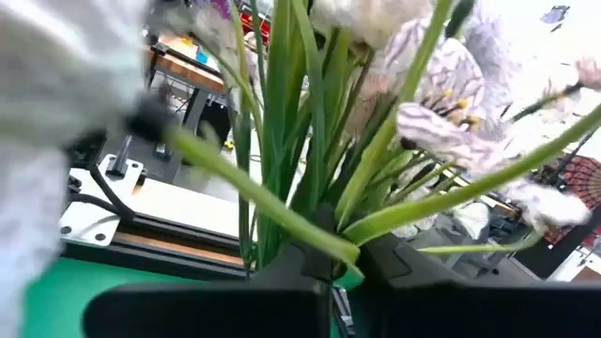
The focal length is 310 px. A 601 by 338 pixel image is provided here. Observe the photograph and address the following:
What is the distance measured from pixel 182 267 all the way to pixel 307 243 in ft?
0.94

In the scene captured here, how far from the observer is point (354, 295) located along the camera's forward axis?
0.08m

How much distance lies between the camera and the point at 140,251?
31.2 centimetres

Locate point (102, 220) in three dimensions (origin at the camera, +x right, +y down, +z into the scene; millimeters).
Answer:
(-207, 56, 321)

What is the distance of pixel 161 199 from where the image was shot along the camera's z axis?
40.9cm

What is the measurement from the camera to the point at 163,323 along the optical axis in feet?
0.12

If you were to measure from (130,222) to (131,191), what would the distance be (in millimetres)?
57

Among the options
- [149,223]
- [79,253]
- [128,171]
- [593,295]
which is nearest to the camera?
[593,295]

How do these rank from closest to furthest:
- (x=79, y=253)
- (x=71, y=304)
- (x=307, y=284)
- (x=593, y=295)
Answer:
(x=593, y=295) → (x=307, y=284) → (x=71, y=304) → (x=79, y=253)

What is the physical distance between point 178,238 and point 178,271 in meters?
0.05

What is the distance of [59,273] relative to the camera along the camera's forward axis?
10.74 inches

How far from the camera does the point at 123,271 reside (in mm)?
305

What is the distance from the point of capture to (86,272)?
28.6 centimetres

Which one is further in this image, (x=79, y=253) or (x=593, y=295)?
(x=79, y=253)

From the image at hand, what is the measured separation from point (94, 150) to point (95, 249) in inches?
3.82

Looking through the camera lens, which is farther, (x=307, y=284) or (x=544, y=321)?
(x=307, y=284)

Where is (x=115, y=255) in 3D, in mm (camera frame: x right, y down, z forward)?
(-183, 88, 302)

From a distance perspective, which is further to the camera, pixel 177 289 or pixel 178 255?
pixel 178 255

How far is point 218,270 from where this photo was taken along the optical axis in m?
0.33

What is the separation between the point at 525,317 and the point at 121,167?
43.8cm

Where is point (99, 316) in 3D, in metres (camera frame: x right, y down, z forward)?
(-0.023, 0.018, 0.036)

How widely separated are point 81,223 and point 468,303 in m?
0.36

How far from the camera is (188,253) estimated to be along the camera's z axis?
1.094 feet
